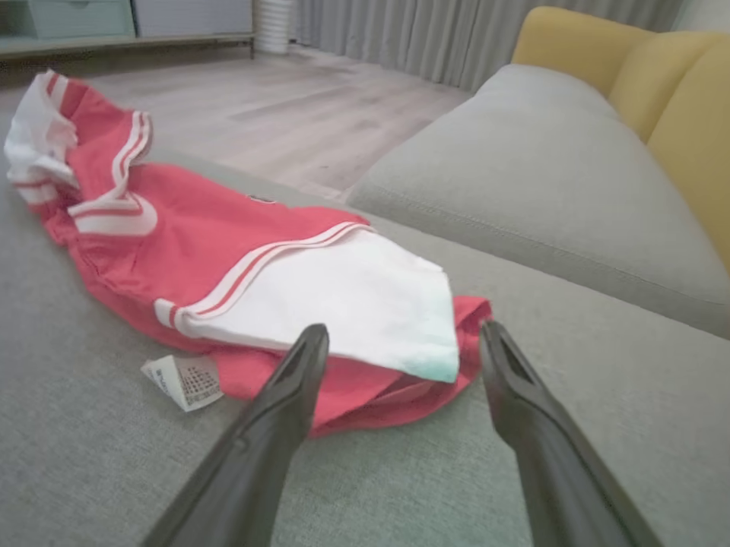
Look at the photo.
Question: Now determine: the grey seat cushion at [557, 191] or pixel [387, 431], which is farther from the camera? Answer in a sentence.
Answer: In this photo, of the grey seat cushion at [557, 191] and pixel [387, 431], the more distant one is the grey seat cushion at [557, 191].

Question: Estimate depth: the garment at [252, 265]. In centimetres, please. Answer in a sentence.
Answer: Measured from the camera, the garment at [252, 265] is 20.6 centimetres away.

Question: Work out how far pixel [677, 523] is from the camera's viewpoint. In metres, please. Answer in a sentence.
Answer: The distance from the camera to pixel [677, 523] is 0.145 metres.

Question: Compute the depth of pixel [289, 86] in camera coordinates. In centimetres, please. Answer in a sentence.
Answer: Along the camera's viewing axis, pixel [289, 86] is 235.7 centimetres out.

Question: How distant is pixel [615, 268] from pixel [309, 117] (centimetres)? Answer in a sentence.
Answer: A straight line from pixel [309, 117] to pixel [615, 268] would be 172.9 centimetres long.

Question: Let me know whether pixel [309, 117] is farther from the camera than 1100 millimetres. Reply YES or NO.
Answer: YES

